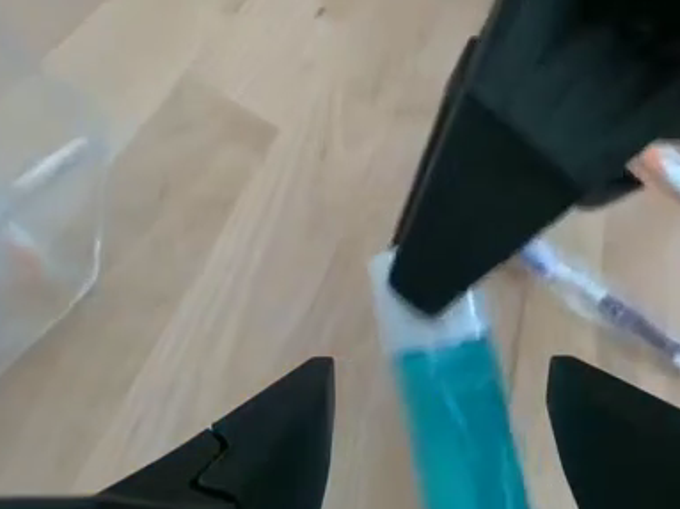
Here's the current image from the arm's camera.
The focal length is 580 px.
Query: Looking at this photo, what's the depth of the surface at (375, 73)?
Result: about 0.312 m
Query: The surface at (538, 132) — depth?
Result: about 0.094 m
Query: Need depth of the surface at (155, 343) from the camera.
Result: about 0.201 m
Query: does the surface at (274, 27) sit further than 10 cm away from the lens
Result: yes
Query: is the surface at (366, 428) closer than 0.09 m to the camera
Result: no
